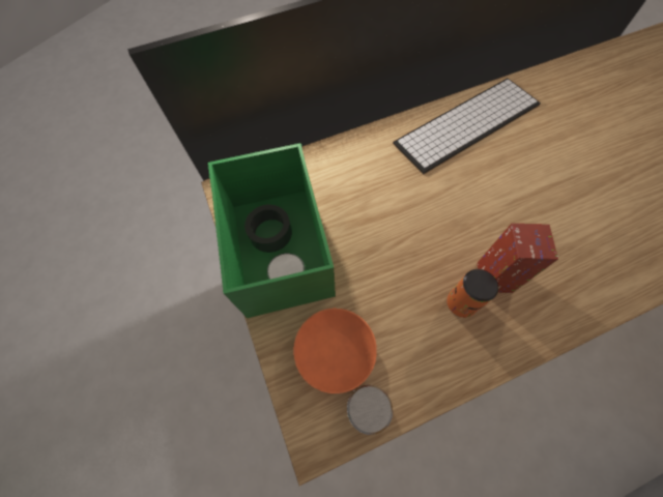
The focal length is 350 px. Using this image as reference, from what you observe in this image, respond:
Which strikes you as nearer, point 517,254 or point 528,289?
point 517,254

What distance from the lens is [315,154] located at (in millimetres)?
959

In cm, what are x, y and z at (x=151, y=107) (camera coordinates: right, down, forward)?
(-117.5, -92.4, 228.1)

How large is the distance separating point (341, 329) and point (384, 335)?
3.66 inches

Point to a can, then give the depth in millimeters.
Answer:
(370,409), 646 millimeters

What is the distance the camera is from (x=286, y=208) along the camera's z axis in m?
0.881

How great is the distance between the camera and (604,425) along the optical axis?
141.3 centimetres

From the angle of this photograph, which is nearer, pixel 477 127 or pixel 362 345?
pixel 362 345

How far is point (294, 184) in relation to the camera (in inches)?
34.14

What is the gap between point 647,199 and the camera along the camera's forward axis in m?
0.866

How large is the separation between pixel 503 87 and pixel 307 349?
937mm

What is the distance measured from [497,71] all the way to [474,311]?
3.068 feet

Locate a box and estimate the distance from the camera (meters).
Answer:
(519,255), 0.611 meters

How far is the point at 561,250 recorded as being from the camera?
81.3 centimetres

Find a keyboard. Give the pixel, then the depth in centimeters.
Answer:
(464, 125), 96.7 centimeters

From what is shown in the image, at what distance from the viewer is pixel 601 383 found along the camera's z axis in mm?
1480

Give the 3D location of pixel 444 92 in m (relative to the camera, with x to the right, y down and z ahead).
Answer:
(0.385, -0.529, 1.184)

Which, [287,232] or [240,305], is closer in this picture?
[240,305]

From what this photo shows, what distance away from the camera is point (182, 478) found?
4.505 ft

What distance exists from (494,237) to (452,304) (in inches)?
8.72
